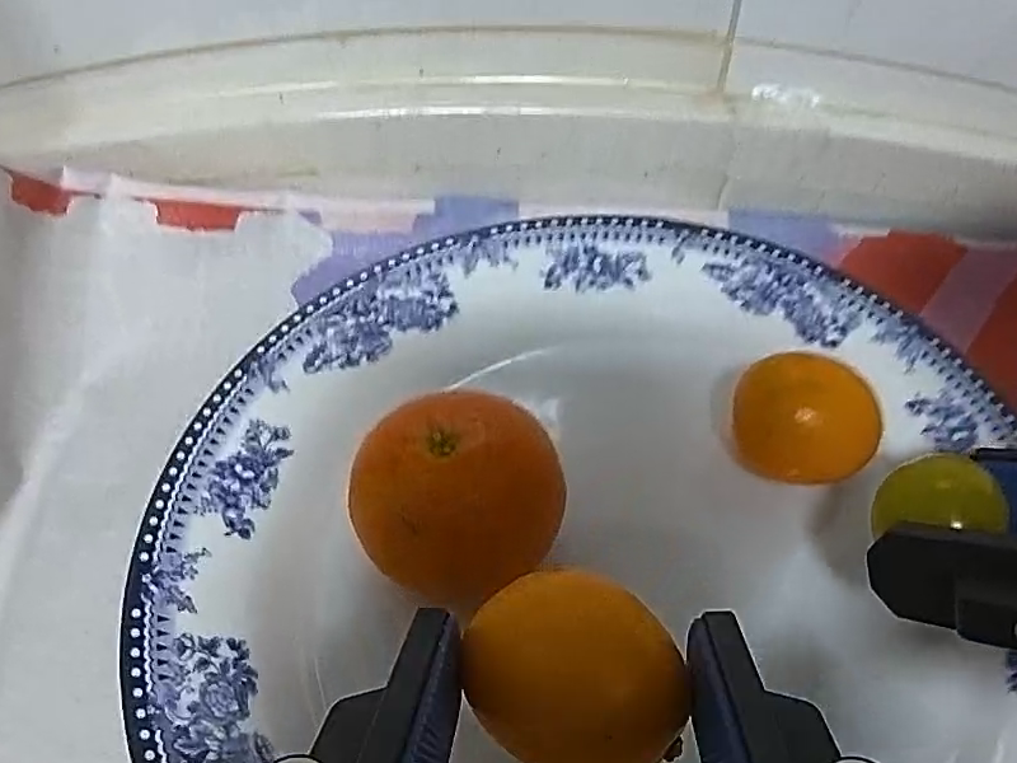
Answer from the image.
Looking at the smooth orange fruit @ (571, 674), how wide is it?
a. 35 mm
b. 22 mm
a

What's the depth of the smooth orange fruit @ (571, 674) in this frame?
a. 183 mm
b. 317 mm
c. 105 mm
c

